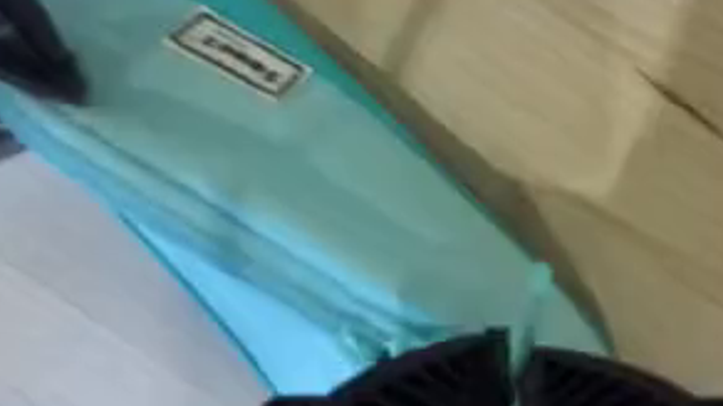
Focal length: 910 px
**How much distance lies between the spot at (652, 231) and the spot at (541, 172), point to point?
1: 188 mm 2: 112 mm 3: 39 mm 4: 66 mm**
3

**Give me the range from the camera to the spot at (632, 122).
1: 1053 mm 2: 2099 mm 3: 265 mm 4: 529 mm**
3

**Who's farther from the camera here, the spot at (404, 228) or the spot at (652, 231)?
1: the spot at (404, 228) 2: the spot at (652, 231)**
2

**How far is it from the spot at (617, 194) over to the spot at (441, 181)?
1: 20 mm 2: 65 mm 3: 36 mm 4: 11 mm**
2

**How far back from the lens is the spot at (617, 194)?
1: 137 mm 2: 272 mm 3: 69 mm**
2

